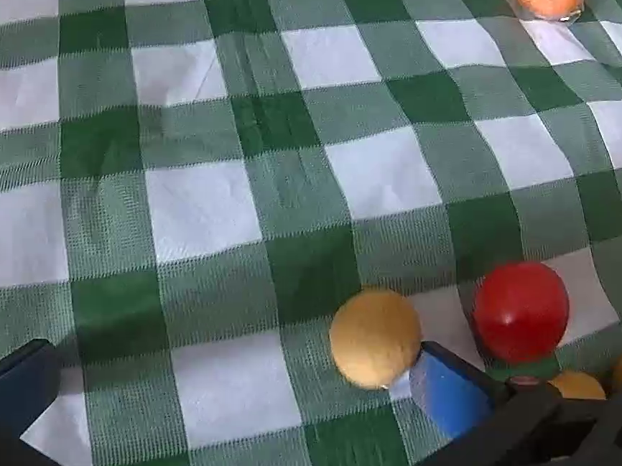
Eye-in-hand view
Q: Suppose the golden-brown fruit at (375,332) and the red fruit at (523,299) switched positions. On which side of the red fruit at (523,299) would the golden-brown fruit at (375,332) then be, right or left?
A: right
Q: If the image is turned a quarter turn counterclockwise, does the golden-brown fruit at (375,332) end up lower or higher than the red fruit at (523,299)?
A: lower
